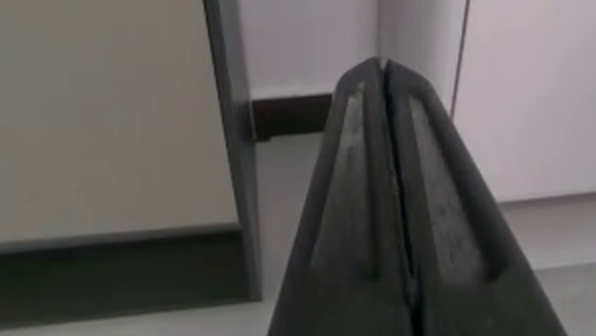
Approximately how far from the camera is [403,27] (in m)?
0.554

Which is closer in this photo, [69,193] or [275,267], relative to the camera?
[69,193]

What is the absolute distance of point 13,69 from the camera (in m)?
0.422

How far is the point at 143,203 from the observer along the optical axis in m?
0.522

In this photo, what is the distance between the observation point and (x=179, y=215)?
53.6 centimetres

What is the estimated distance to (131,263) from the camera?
24.50 inches

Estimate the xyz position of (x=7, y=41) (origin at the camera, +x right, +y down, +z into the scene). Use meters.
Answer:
(-0.180, -0.079, 0.407)

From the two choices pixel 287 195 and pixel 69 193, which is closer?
pixel 69 193

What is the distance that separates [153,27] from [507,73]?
0.250 m

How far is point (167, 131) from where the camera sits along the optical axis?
473 mm

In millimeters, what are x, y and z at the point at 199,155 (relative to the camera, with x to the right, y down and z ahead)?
(-73, -10, 492)

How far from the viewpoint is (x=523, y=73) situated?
1.528 ft

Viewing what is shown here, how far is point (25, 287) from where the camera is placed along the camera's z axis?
2.053 feet

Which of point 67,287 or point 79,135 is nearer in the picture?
point 79,135

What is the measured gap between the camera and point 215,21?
41.2 centimetres

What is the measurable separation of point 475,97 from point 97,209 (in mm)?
303

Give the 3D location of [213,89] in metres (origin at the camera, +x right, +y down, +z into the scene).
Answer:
(-0.058, -0.055, 0.451)

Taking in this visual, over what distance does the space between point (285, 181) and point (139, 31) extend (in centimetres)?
36.6

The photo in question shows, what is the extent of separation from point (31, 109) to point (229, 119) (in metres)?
0.133

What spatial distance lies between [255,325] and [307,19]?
317 millimetres

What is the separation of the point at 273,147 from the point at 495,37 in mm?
393
